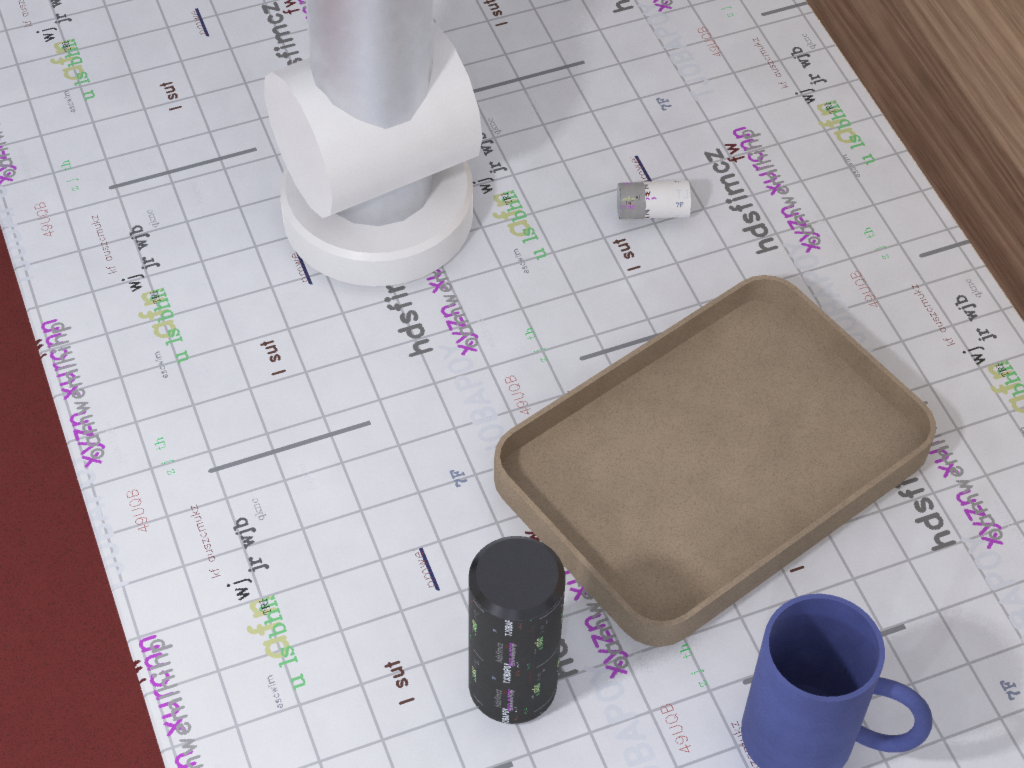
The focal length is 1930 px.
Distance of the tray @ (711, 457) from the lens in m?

1.26 m

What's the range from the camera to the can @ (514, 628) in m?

1.05 m

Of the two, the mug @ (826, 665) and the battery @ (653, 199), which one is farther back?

The battery

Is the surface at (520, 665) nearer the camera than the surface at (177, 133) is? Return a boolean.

True

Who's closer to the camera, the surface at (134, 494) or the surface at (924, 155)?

The surface at (134, 494)

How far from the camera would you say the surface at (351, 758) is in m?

1.13 m

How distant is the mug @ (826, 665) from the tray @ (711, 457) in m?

0.18 m

